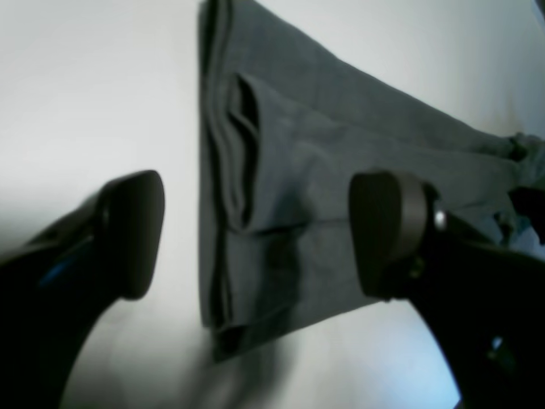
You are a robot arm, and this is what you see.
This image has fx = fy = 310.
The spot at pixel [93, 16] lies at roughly 0.103 metres from the camera.
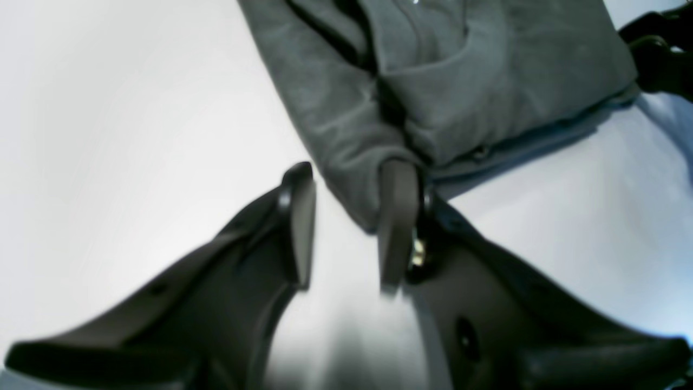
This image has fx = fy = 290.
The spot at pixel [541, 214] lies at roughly 0.147 metres from the camera.
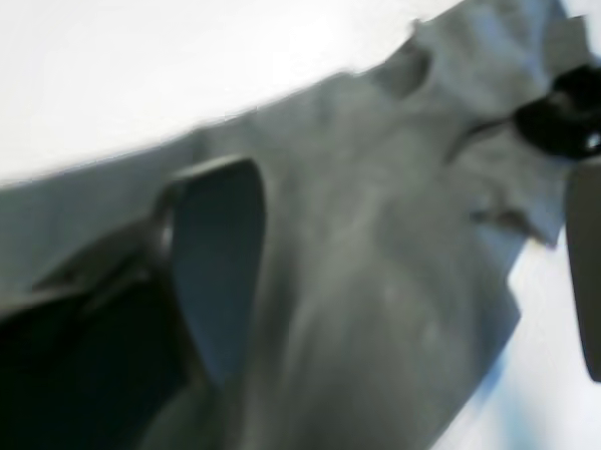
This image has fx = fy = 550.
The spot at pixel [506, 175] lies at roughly 0.330 metres from the camera.
